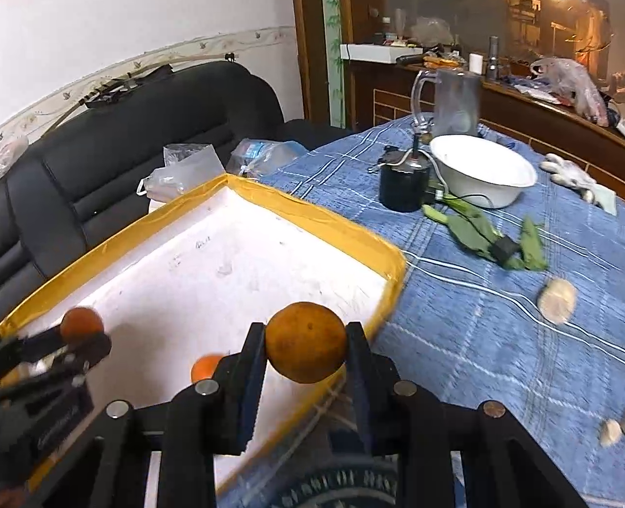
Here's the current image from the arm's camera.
Query: What's the camera depth reading for the spot at column 95, row 57? Roughly is fine.
Result: 0.63 metres.
Query: What's the camera depth reading for the spot at column 427, row 356? Roughly is fine.
Result: 0.19 metres.
Query: What's the camera depth reading for the black canister seen at column 405, row 186? Roughly is fine.
Result: 0.29 metres.
Query: What's the camera depth reading for the blue checked cloth seen at column 547, row 329? Roughly is fine.
Result: 0.18 metres.
Query: What's the camera depth reading for the white bowl seen at column 483, row 169? Roughly is fine.
Result: 0.33 metres.
